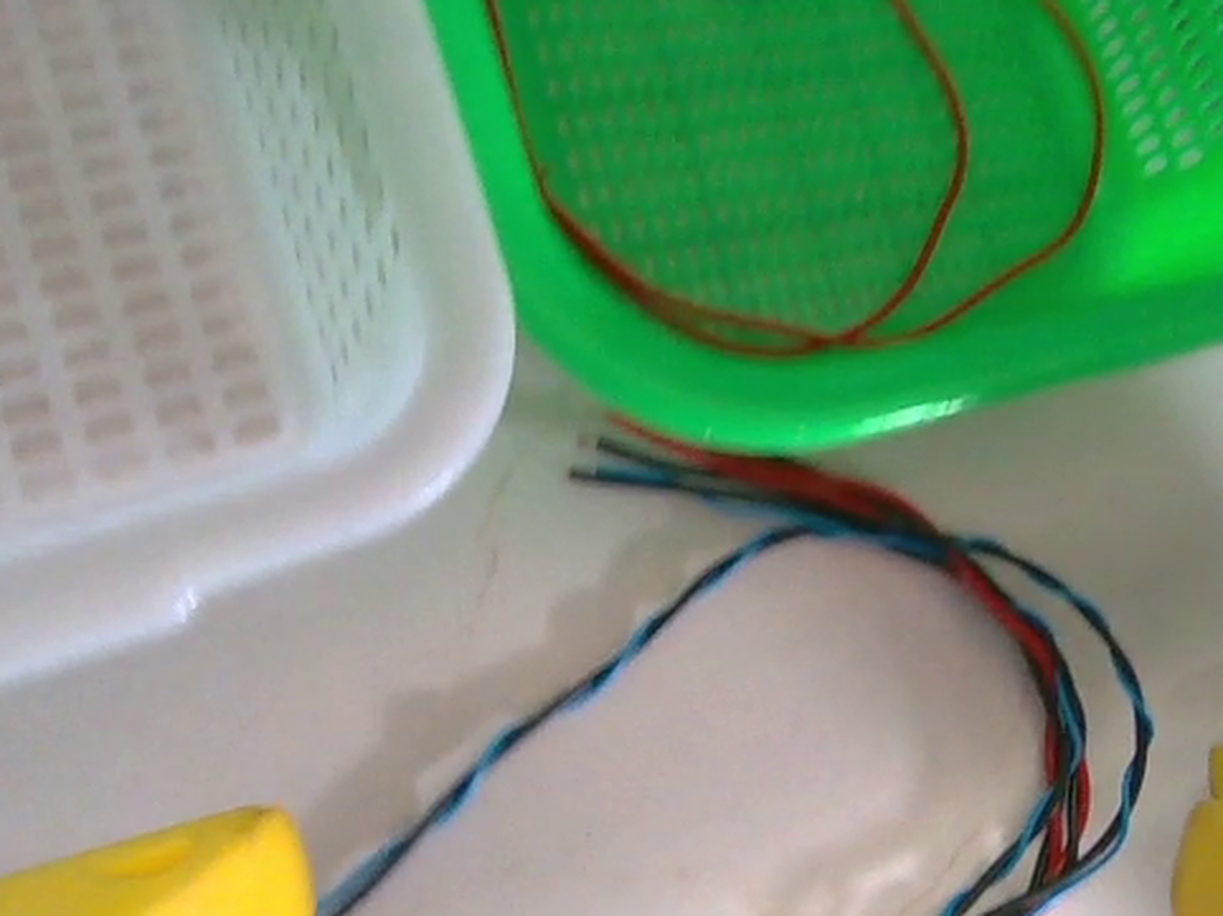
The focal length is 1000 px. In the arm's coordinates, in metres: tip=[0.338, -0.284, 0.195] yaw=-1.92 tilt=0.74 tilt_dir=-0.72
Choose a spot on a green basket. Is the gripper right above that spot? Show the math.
Green basket: at (754, 138)
Going straight down, the gripper lands at: (530, 777)
Gap right in the picture ~ 0.062 m
Gap up in the picture ~ 0.190 m
Picture right, in the arm's axes = (cos(yaw), sin(yaw)) = (cos(-1.92), sin(-1.92)) = (-0.342, -0.940)
Picture up, in the arm's axes = (-sin(yaw), cos(yaw)) = (0.940, -0.342)
Move = gap right * picture right + gap up * picture up = 0.062 * (-0.342, -0.940) + 0.190 * (0.940, -0.342) = (0.157, -0.123) m
Goal = tip + move = (0.338, -0.284) + (0.157, -0.123) = (0.495, -0.407) m
Length of the move = sqrt(0.157**2 + (-0.123)**2) = 0.199 m
Lined up (within 0.02 m)? 0.199 >= 0.02, so no
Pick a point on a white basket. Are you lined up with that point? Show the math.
White basket: at (211, 323)
Going straight down, the gripper lands at: (530, 777)
Gap right in the picture ~ -0.084 m
Gap up in the picture ~ 0.113 m
Picture right, in the arm's axes = (cos(yaw), sin(yaw)) = (cos(-1.92), sin(-1.92)) = (-0.342, -0.940)
Picture up, in the arm's axes = (-sin(yaw), cos(yaw)) = (0.940, -0.342)
Move = gap right * picture right + gap up * picture up = -0.084 * (-0.342, -0.940) + 0.113 * (0.940, -0.342) = (0.135, 0.040) m
Goal = tip + move = (0.338, -0.284) + (0.135, 0.040) = (0.473, -0.244) m
Length of the move = sqrt(0.135**2 + 0.040**2) = 0.141 m
Lined up (within 0.02 m)? 0.141 >= 0.02, so no
